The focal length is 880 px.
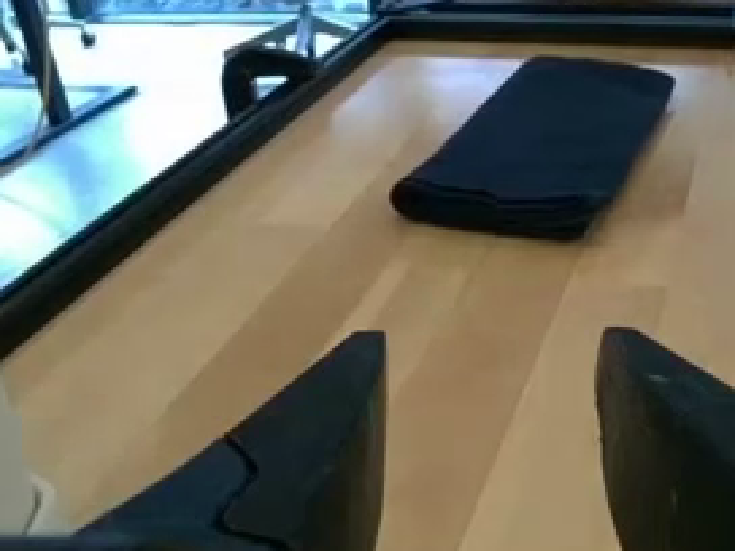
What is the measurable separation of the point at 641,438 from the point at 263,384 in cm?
30.2

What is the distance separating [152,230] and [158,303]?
0.076 meters

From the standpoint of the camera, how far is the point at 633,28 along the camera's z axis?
70.1cm

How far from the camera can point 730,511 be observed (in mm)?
69

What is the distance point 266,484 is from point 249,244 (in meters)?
0.424

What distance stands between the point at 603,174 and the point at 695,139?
104 mm

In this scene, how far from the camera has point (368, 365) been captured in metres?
0.094

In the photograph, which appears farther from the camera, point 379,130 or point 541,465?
point 379,130

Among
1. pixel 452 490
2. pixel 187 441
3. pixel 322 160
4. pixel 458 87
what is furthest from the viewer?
pixel 458 87

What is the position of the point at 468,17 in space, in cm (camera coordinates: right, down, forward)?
(9.1, -23.1, 76.6)

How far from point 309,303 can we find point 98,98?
9.361 feet

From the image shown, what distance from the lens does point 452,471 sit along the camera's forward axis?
0.322 m

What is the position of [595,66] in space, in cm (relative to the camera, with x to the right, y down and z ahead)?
(16.7, -15.2, 61.9)

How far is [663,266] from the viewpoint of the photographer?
0.422 metres

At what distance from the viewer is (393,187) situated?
52.8 centimetres

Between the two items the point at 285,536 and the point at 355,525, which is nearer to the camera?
the point at 285,536

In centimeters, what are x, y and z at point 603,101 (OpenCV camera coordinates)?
(15.6, -11.5, 56.2)

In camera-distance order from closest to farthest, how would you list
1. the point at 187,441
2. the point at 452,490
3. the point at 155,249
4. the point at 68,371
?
the point at 452,490
the point at 187,441
the point at 68,371
the point at 155,249

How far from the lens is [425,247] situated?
0.463 metres

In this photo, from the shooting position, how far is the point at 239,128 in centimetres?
59.7

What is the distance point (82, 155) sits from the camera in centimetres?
271.6

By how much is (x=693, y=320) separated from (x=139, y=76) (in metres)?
3.190

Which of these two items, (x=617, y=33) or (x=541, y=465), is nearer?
(x=541, y=465)
